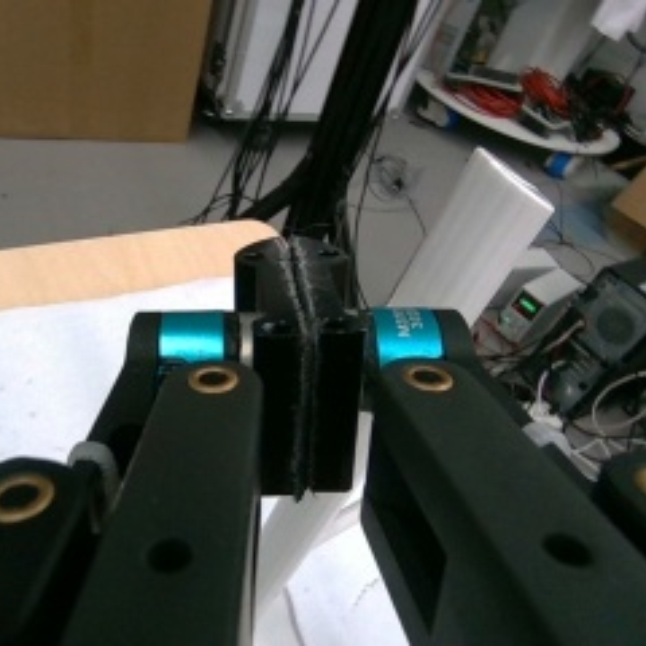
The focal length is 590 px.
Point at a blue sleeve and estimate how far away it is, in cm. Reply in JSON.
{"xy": [413, 335], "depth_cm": 9.1}
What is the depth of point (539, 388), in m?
1.398
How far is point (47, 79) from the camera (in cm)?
164.4
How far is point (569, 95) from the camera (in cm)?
245.4
